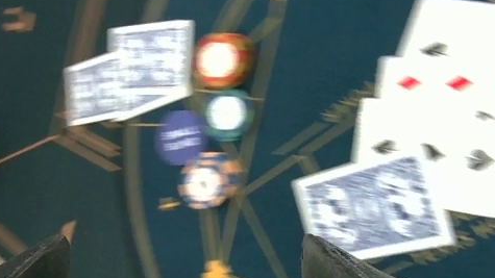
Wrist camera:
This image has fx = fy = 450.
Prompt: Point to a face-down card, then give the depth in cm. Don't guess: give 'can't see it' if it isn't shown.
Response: 375,205, 29.8 cm

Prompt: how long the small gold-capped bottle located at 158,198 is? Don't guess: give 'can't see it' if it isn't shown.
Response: can't see it

